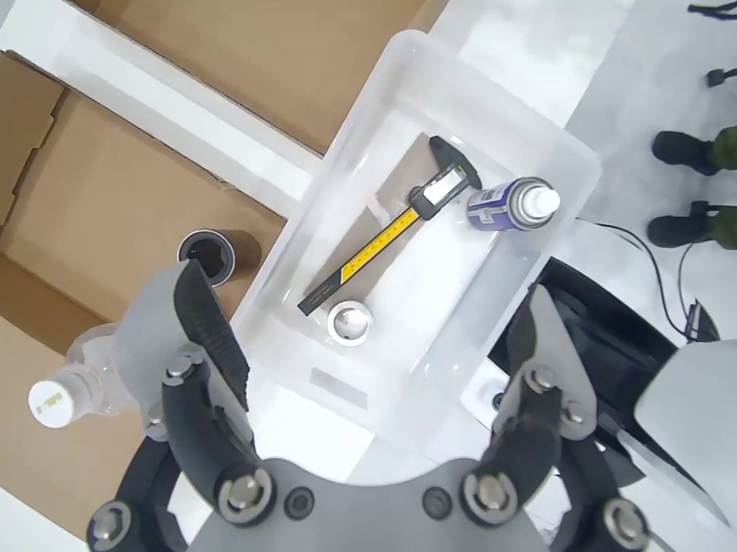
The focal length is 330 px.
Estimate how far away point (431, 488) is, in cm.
6.2
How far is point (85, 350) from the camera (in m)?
0.21
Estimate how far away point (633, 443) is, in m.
0.49
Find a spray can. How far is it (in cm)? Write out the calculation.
Pixel: (525, 203)
Edges: (513, 181), (514, 229)
Apparent size = √((514 - 513)² + (229 - 181)²) = 48 px
Actual size ≈ 3.9 cm
Distance from the camera = focal length × actual size / apparent size = 330 × 3.9 / 48 = 26.8 cm
